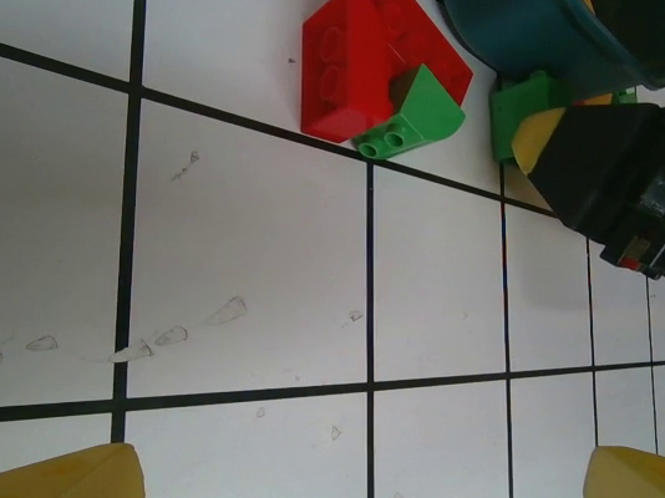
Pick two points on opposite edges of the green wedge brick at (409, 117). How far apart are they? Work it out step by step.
Physical size ≈ 4.2 cm
Edge pixels: (363, 155), (444, 89)
Apparent size = √((444 - 363)² + (155 - 89)²) = 104 px
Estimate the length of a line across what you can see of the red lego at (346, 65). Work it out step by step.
Physical size ≈ 3.6 cm
Edge pixels: (303, 65), (390, 65)
Apparent size = 390 - 303 = 87 px
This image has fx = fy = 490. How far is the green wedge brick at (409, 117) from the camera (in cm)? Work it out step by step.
Depth = focal length · physical size / apparent size = 490 · 4.2 / 104 = 19.8 cm
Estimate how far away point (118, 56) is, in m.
0.156
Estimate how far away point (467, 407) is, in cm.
24.9
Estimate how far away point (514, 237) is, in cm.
28.6
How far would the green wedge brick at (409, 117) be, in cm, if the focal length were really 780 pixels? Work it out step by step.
Depth = focal length · physical size / apparent size = 780 · 4.2 / 104 = 31.5 cm
